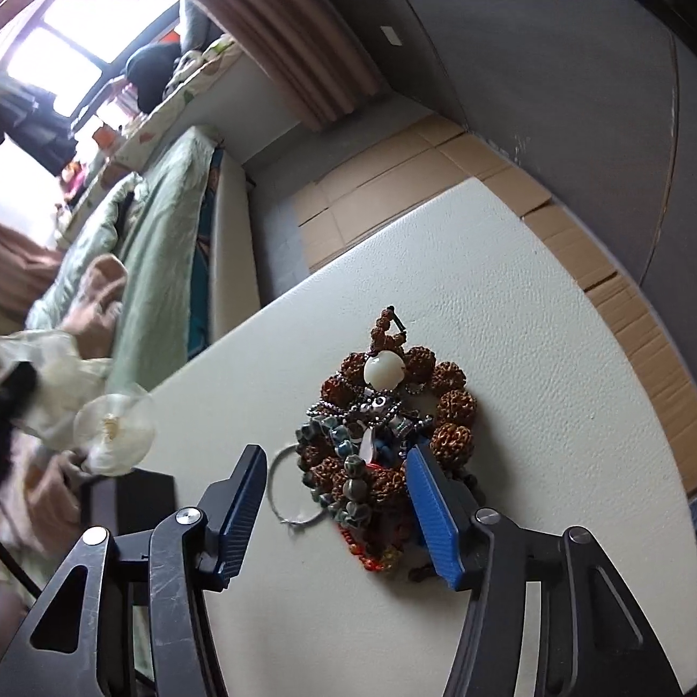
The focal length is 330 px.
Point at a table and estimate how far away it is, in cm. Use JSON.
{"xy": [542, 429], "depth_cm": 12.8}
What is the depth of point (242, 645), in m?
0.165
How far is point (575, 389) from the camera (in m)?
0.124
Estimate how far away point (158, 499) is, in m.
0.236
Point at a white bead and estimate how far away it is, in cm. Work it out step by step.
Location: (383, 370)
Edges: (363, 370), (405, 370)
Size in the image = 405 - 363 = 42 px
Actual size ≈ 2.0 cm
Distance from the camera = focal length × actual size / size in the image = 330 × 2.0 / 42 = 15.7 cm
